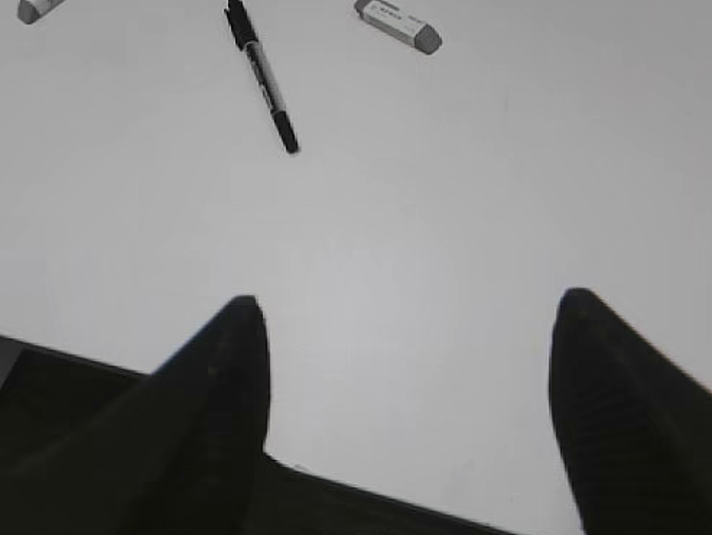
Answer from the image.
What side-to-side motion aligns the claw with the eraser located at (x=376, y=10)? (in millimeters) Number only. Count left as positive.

16

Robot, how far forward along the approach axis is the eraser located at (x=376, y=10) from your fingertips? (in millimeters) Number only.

379

